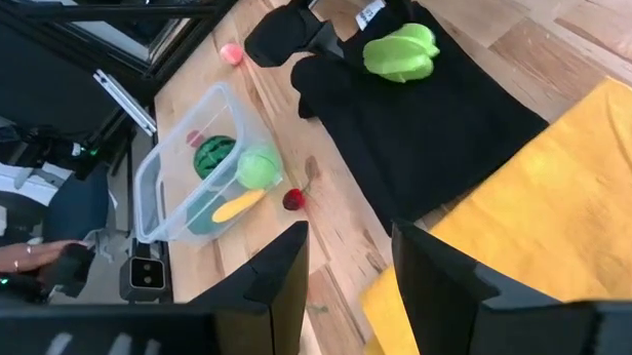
how far away is pixel (290, 197) from the camera in this shot
A) 12.7 centimetres
B) 55.8 centimetres
C) 20.8 centimetres
D) 34.1 centimetres
Answer: D
does pixel (68, 227) sit closer to the lens than pixel (153, 47) does
A) Yes
B) No
Answer: B
How far back from the lens is pixel (517, 166)?
A) 8.4 centimetres
B) 22.7 centimetres
C) 13.8 centimetres
D) 37.3 centimetres
Answer: B
Which one is closer to the lens, pixel (498, 105) or pixel (284, 115), in this image?
A) pixel (498, 105)
B) pixel (284, 115)
Answer: A
How far does pixel (174, 139) lie from the point of view of this shot?
A) 40.1 centimetres
B) 72.5 centimetres
Answer: A
